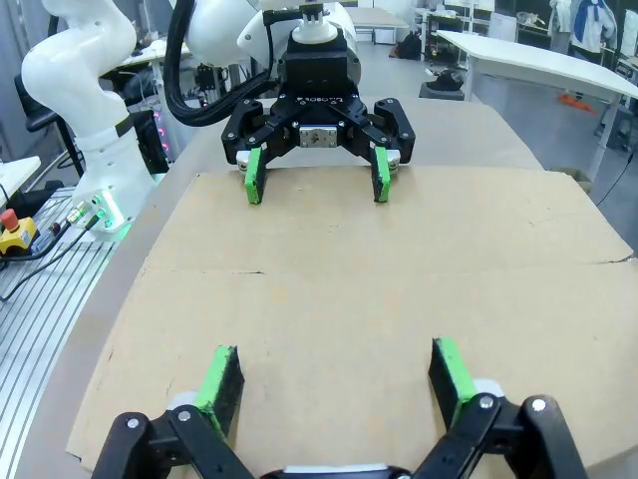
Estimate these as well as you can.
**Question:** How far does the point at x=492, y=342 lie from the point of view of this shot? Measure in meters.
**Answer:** Its depth is about 0.158 m.

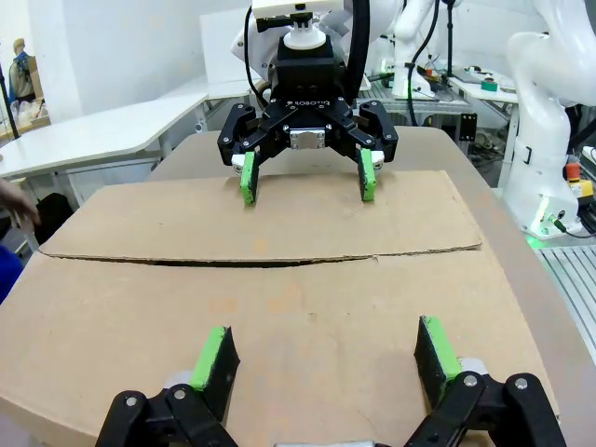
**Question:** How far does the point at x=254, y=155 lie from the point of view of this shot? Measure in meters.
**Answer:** Its depth is about 0.299 m.

